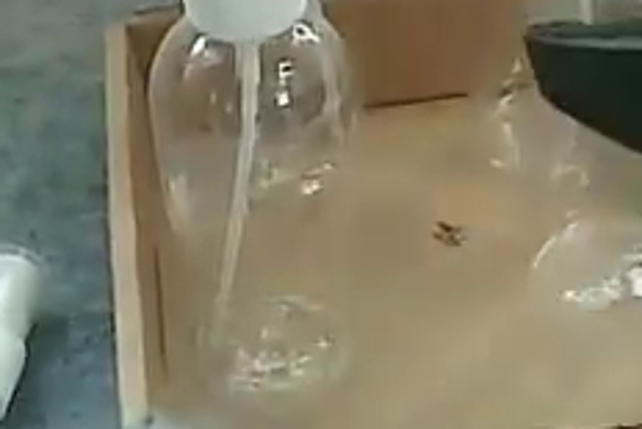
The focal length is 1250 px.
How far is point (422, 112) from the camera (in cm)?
35.9
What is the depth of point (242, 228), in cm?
26.0
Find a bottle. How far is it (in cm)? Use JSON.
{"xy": [253, 87], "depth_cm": 23.1}
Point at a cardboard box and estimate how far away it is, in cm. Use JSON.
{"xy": [529, 408], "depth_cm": 28.5}
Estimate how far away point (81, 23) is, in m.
0.41
